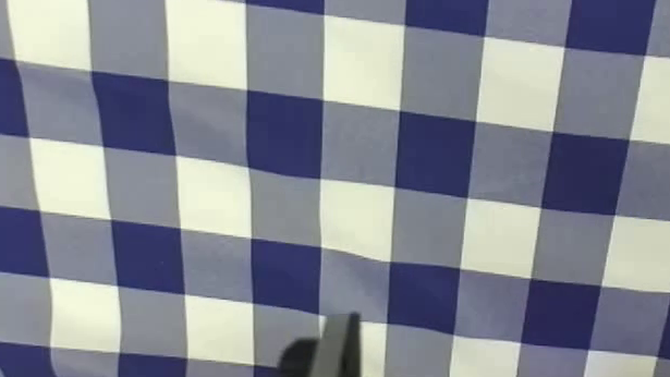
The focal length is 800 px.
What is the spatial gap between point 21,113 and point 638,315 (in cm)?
36.1

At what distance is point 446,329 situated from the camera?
0.464 m

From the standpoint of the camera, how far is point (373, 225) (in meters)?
0.448

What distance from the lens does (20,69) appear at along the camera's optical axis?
45.1 cm

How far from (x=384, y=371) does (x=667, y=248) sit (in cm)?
18.2

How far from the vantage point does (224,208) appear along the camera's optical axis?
461 millimetres

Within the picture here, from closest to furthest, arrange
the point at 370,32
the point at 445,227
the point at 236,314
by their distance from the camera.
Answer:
the point at 370,32, the point at 445,227, the point at 236,314

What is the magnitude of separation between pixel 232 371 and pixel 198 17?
8.37 inches

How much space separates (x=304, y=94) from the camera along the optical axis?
1.405 feet

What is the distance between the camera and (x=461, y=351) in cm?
46.7

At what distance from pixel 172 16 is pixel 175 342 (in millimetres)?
196

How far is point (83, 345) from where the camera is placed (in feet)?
1.676

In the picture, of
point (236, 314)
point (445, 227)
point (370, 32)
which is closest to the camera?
point (370, 32)

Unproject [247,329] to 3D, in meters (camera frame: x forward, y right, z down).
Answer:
(0.487, -0.052, 0.086)

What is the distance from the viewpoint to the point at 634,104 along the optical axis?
0.400 metres

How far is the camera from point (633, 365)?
450mm

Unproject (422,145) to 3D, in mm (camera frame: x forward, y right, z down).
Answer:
(427, 47, -23)

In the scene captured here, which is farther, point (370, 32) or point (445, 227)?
point (445, 227)

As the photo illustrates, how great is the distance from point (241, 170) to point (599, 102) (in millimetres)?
195

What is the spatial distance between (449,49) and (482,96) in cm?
2.9

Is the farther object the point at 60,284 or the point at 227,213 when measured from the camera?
the point at 60,284

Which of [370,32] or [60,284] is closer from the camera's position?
[370,32]

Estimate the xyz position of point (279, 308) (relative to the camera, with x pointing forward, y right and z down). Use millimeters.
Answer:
(478, -32, 72)
